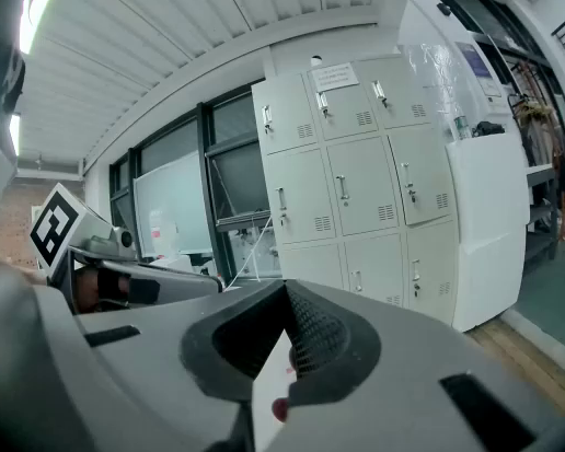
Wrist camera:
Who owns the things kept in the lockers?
The photo can't show who owns whatever is kept in them.
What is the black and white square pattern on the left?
It is a printed fiducial marker, the kind cameras use for tracking.
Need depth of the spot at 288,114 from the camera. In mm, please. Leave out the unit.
709
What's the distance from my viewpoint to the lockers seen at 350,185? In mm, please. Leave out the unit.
690
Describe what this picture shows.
A wide-angle view over a grey gripper holding a white item with a red spot, in a room with pale metal lockers, dark-framed windows and a white ceiling.
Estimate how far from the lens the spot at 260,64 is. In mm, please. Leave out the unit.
1196
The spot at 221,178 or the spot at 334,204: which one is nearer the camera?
spot at 334,204
